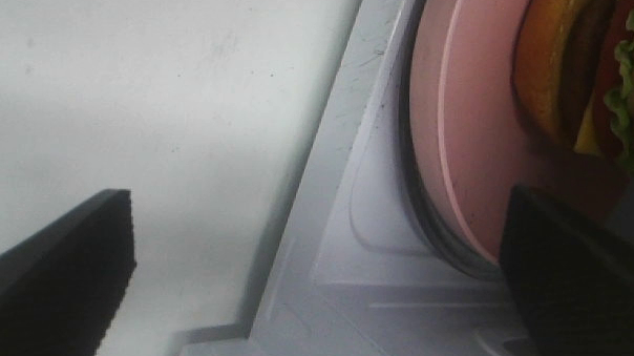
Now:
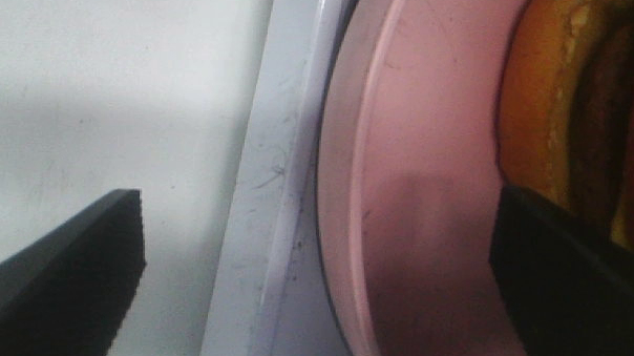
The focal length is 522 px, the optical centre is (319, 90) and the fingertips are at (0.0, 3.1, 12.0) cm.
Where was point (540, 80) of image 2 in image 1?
[550, 19]
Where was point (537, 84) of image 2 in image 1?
[548, 21]
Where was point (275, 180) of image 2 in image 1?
[376, 58]
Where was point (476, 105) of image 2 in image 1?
[503, 36]
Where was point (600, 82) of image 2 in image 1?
[588, 23]
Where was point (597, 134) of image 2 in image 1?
[582, 55]
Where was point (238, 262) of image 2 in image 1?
[340, 112]
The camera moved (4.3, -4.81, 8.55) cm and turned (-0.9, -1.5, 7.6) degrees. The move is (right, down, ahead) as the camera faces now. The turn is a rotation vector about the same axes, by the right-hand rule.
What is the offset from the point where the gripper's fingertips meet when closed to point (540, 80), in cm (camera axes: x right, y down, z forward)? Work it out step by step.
In image 1: (550, 19)
Lens distortion: small
Corrected for the turn = (550, 19) rotated by (0.9, 1.5, -7.6) degrees = (555, -22)
Parallax in y = -22 - 80 = -102 px
Pixels from centre = -22 - 90 = -112 px
Depth = (focal length * move down - pixels from centre * move ahead) / parallax = (522 * (-4.81) - (-112) * 8.55) / (-102) = (-2510.82 - (-957.6)) / (-102) = -1553.22 / (-102) = 15.2 cm
Right of the camera = (x - centre x) * depth / focal length = (540 - 319) * 15.2 / 522 = 6.4 cm
Down from the camera = (y - centre y) * depth / focal length = (80 - 90) * 15.2 / 522 = -0.3 cm
Offset = (right, down, depth) - fingertips = (6.4, -0.3, 15.2) - (0.0, 3.1, 12.0) = (6.4, -3.4, 3.2) cm
Would closing now pinch that exact spot? no
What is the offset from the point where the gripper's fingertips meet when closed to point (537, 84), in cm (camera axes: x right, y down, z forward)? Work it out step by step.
In image 1: (548, 21)
Lens distortion: small
Corrected for the turn = (548, 21) rotated by (0.9, 1.5, -7.6) degrees = (553, -19)
Parallax in y = -19 - 84 = -103 px
Pixels from centre = -19 - 90 = -109 px
Depth = (focal length * move down - pixels from centre * move ahead) / parallax = (522 * (-4.81) - (-109) * 8.55) / (-103) = (-2510.82 - (-931.95)) / (-103) = -1578.87 / (-103) = 15.3 cm
Right of the camera = (x - centre x) * depth / focal length = (537 - 319) * 15.3 / 522 = 6.4 cm
Down from the camera = (y - centre y) * depth / focal length = (84 - 90) * 15.3 / 522 = -0.2 cm
Offset = (right, down, depth) - fingertips = (6.4, -0.2, 15.3) - (0.0, 3.1, 12.0) = (6.4, -3.3, 3.3) cm
Would closing now pinch that exact spot? no
